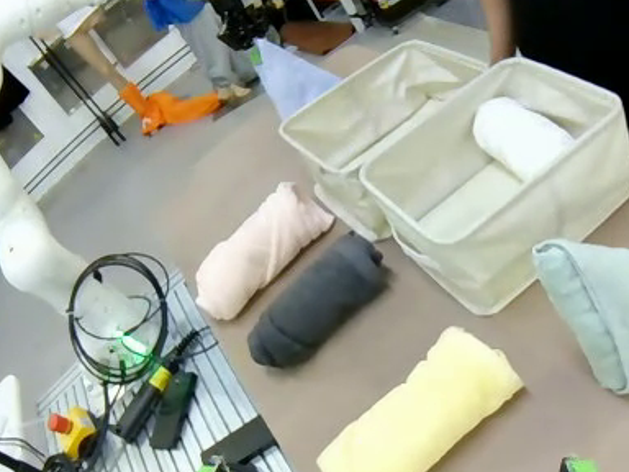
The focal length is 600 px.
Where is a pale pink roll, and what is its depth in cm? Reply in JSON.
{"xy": [243, 263], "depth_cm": 83.9}
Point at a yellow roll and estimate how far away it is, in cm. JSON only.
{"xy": [464, 377], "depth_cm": 59.1}
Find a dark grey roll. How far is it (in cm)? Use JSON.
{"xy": [344, 277], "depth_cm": 75.0}
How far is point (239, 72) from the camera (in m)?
3.38
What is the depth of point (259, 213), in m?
0.87
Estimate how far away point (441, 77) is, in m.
0.94
